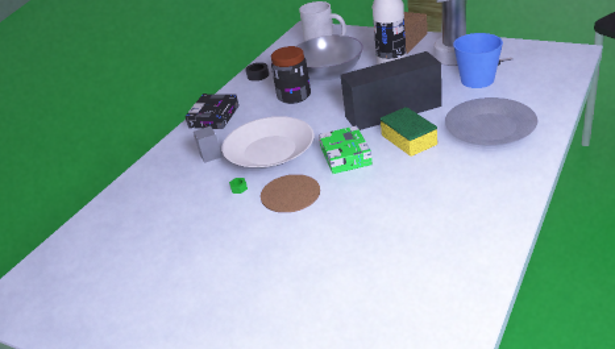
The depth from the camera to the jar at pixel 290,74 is 49.8 inches.
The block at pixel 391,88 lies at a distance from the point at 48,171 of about 77.5 inches.
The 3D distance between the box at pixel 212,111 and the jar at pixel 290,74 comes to 6.4 inches.
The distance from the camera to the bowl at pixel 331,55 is 56.2 inches.
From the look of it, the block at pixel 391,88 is 46.1 inches from the camera.
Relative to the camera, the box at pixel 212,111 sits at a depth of 50.0 inches.
